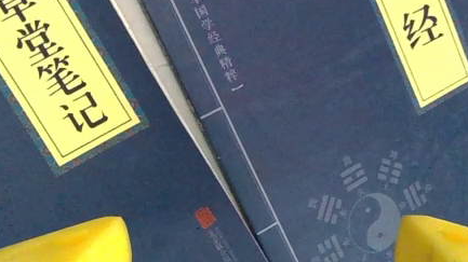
**Question:** how far is the book at column 311, row 8 in front of gripper along the direction its pointing
Round it.
**Answer:** 0.10 m

**Question:** What lateral correction lines the TCP up with the book at column 311, row 8? Round it.
**Answer:** right 0.02 m

